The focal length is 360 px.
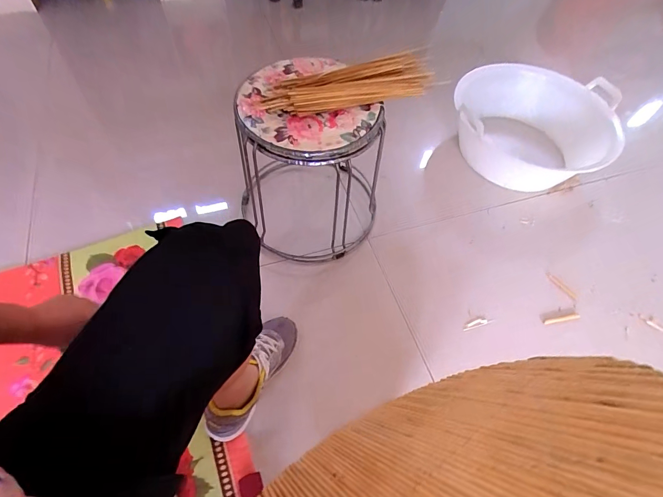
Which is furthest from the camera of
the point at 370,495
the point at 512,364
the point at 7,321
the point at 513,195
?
the point at 513,195

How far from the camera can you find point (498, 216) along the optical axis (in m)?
1.010

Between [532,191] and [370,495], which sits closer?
[370,495]

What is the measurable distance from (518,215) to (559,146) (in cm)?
39.1

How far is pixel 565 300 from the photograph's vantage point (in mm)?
901

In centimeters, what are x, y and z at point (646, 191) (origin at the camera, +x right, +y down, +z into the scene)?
(101.5, -18.4, 115.2)

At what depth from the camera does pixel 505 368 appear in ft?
2.006

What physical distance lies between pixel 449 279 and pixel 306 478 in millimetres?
587

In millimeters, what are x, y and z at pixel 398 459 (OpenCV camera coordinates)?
(90, 285, 481)

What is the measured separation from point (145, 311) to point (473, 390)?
50.5 cm

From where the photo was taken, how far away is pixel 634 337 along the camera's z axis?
82.8 cm

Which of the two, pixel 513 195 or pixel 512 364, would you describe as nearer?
pixel 512 364

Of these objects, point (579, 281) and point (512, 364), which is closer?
point (512, 364)

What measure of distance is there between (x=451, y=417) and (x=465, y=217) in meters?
0.617

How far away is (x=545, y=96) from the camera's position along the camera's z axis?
44.38 inches

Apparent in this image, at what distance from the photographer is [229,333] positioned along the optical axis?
0.418 m

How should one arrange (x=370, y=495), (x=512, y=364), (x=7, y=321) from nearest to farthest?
(x=370, y=495) → (x=7, y=321) → (x=512, y=364)

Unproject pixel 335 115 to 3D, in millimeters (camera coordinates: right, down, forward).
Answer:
(8, -247, 663)

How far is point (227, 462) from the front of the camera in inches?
25.19

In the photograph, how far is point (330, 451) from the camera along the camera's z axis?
0.594 meters

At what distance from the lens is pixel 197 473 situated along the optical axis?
0.633 meters

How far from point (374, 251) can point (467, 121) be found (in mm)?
486

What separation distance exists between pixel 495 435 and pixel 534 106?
43.02 inches
